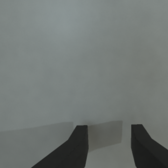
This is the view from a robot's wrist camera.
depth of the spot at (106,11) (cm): 13.2
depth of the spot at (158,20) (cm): 12.9
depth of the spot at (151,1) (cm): 12.7
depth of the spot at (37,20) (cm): 13.8
